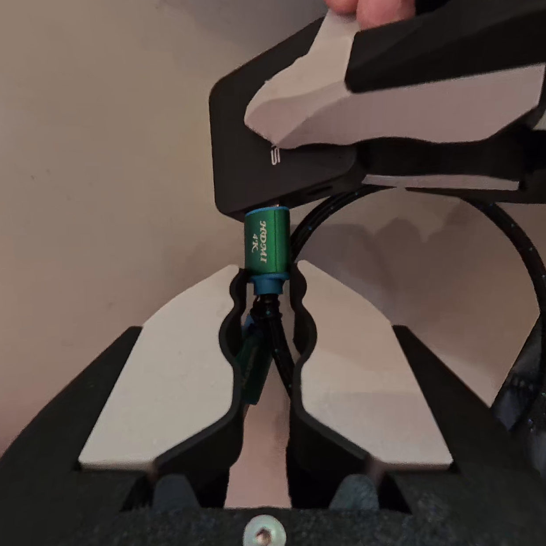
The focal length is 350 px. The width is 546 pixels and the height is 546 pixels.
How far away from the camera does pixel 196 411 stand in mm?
70

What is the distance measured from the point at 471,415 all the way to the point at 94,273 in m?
0.266

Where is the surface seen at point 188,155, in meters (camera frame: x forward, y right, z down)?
(0.271, -0.064, -0.086)

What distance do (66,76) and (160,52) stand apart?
7.7 centimetres

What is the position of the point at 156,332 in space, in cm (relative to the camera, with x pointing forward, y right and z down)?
(9.1, -3.0, 1.6)

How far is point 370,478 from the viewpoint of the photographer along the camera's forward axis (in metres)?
0.060

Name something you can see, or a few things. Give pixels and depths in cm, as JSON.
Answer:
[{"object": "pale table", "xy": [30, 190], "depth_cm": 27.7}]

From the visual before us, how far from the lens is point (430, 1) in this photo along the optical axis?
0.082m

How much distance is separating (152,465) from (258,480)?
22.0 centimetres

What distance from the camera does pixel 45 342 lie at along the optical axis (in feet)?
0.872

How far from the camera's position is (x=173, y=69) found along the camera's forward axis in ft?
0.908

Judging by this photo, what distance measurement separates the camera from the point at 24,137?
11.05 inches

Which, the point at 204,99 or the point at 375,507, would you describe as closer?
the point at 375,507

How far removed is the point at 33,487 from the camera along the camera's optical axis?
0.056 meters

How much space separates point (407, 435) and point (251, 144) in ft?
0.369

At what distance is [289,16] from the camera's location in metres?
0.273
